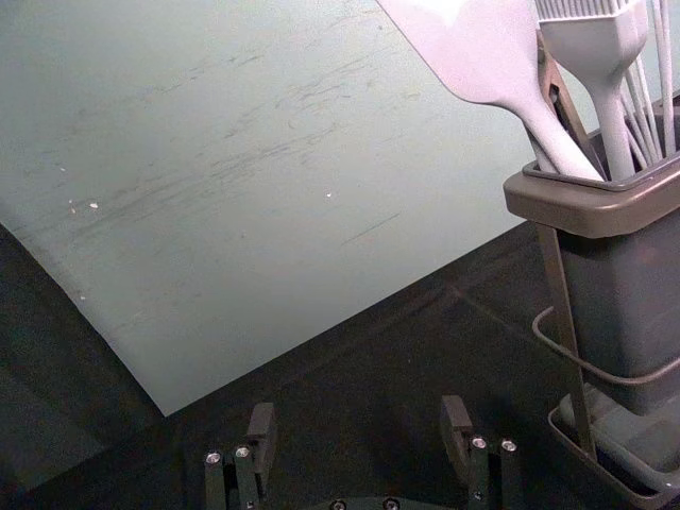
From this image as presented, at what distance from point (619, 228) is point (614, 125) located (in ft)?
0.140

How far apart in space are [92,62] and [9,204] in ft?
0.716

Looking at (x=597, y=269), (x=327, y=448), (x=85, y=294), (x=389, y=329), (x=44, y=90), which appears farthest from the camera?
(x=85, y=294)

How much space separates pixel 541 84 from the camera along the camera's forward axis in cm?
15.4

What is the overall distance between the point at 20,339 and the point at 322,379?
41.8 cm

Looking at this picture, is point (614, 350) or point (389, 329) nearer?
point (614, 350)

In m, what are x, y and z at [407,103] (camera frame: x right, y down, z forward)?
(0.108, -0.238, 0.686)

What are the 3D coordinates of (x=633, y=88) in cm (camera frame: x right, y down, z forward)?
(10.6, -5.8, 15.0)

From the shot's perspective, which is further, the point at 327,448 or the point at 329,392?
the point at 329,392

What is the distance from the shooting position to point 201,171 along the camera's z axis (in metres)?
0.613

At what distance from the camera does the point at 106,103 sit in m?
0.551

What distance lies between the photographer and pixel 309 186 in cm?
67.2

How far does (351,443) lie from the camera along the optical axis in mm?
292

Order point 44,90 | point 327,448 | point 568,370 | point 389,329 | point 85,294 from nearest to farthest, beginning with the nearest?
point 568,370, point 327,448, point 389,329, point 44,90, point 85,294

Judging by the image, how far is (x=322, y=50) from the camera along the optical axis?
62.0cm

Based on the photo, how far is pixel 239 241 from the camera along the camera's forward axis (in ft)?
2.165

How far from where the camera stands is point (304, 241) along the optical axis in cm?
69.4

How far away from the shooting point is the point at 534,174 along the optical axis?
171 mm

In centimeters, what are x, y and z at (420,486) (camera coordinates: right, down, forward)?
(4.6, 14.0, 24.5)

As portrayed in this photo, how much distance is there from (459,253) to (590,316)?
637mm

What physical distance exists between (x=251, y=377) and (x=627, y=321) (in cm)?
31.9

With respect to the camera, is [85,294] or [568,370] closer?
[568,370]

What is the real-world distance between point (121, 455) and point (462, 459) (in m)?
0.345
